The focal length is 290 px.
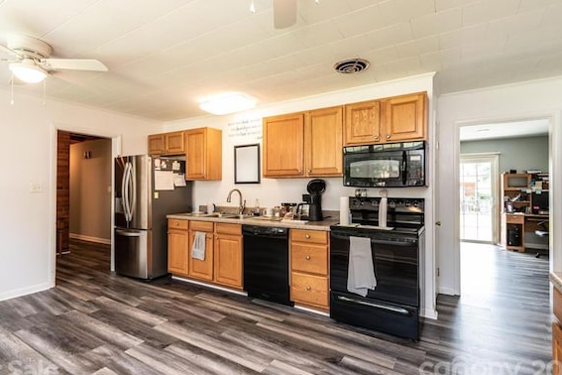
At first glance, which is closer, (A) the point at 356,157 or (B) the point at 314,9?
(B) the point at 314,9

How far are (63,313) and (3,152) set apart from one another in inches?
77.8

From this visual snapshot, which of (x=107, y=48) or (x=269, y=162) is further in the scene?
(x=269, y=162)

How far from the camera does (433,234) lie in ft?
9.51

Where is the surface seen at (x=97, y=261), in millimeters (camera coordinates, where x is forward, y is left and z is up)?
(4911, 3145, -1267)

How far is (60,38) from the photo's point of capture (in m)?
2.13

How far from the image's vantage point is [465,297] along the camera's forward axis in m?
3.38

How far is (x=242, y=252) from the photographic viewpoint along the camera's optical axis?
3313mm

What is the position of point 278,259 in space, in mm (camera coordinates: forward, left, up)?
(3069, 33, -761)

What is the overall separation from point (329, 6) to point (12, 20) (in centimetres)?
211

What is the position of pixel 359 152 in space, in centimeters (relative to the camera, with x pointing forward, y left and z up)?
(294, -79, 35)

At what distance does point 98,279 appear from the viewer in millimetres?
3958

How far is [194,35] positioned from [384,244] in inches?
88.1

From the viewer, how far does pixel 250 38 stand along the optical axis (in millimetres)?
2182

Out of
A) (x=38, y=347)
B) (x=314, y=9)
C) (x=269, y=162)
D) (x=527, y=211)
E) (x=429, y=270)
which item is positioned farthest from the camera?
(x=527, y=211)

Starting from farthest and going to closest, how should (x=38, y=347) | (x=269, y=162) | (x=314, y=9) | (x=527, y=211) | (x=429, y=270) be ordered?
(x=527, y=211)
(x=269, y=162)
(x=429, y=270)
(x=38, y=347)
(x=314, y=9)

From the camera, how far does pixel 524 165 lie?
21.3 ft

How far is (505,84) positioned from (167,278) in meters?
4.74

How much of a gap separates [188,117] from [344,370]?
405cm

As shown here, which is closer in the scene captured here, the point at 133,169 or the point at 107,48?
the point at 107,48

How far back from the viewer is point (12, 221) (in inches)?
130

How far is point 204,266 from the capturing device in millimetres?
3620

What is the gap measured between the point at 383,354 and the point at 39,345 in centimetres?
269
